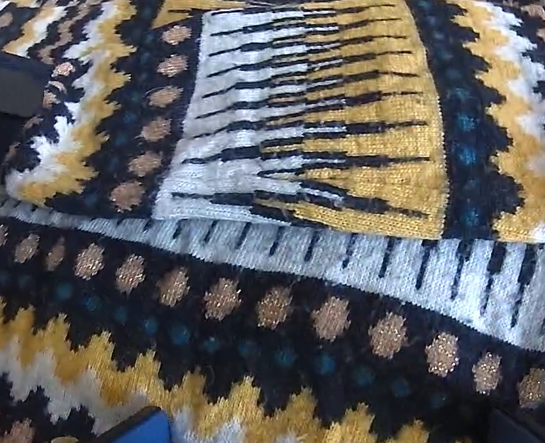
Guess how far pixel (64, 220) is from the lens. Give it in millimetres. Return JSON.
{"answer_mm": 167}
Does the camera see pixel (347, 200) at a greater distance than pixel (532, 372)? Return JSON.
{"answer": true}
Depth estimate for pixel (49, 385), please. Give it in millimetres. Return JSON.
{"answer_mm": 136}
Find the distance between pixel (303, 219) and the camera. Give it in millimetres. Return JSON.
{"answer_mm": 139}
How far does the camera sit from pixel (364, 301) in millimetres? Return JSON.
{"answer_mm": 128}
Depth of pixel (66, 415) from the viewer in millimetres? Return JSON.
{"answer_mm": 131}
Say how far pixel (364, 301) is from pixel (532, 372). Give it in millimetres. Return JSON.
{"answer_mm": 50}
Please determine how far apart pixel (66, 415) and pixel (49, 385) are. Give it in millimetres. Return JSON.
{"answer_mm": 12}
